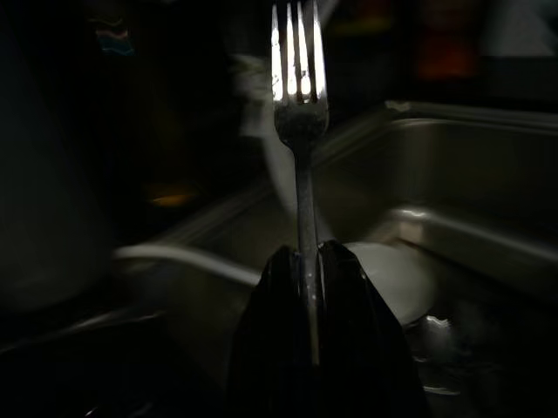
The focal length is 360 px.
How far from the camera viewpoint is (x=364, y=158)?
52.9cm

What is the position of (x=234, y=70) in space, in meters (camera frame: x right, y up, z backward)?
(-0.061, 0.176, -0.460)

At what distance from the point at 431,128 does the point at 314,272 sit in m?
0.526

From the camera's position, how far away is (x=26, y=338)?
248 millimetres

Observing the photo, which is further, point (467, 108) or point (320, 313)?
point (467, 108)

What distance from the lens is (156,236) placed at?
1.177ft

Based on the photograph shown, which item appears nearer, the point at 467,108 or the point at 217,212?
the point at 217,212

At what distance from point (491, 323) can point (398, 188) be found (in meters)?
0.239

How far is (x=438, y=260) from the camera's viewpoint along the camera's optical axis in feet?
1.794

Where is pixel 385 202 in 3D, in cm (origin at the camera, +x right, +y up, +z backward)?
(17.1, 0.9, -59.2)

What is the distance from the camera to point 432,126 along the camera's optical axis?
552 millimetres

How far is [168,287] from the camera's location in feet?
1.098

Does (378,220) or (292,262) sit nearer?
(292,262)

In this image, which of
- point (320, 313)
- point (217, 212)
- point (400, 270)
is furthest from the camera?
point (400, 270)

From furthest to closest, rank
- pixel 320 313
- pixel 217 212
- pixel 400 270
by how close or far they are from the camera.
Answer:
pixel 400 270 > pixel 217 212 > pixel 320 313

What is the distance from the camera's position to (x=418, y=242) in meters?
0.581

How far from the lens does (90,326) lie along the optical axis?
256mm

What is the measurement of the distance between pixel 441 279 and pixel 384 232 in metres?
0.120

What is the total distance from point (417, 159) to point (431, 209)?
0.094 m

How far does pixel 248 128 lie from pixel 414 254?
0.325 meters

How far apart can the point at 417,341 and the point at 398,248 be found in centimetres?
16.8

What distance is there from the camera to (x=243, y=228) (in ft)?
1.320

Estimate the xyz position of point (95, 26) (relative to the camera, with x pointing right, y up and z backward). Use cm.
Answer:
(-15.5, 15.1, -29.7)
